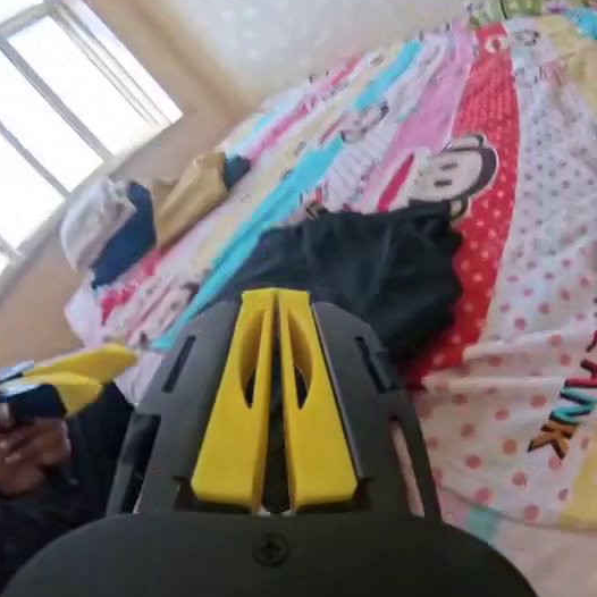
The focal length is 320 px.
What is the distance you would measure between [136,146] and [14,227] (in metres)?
0.832

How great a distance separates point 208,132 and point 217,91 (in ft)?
1.049

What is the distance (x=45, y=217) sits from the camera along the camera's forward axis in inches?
54.42

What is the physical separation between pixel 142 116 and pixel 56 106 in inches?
21.73

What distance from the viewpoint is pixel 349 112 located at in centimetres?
71.6

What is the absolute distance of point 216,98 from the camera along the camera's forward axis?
180.3cm

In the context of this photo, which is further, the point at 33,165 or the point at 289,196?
the point at 33,165

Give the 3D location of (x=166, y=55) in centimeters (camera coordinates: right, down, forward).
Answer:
(-79.2, -153.5, 154.2)

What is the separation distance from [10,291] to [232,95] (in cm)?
173.4

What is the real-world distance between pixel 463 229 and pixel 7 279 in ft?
6.096

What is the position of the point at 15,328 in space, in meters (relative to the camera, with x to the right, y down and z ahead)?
(-1.428, 0.147, 1.205)

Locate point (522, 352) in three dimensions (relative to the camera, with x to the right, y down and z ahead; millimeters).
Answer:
(134, 31, 162)

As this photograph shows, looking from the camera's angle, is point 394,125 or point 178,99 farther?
point 178,99

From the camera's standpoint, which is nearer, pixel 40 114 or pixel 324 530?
pixel 324 530

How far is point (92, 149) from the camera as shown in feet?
4.967

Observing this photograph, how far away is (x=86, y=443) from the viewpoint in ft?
1.520

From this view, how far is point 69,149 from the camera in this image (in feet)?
4.672

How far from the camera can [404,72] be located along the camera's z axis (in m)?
0.777

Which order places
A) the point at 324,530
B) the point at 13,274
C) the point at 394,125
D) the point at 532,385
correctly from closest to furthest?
the point at 324,530
the point at 532,385
the point at 394,125
the point at 13,274

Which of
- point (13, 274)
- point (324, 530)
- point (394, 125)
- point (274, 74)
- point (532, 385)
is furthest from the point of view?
point (274, 74)

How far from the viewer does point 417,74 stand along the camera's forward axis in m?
0.714

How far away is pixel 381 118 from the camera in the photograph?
597mm

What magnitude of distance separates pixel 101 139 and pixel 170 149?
44.7cm
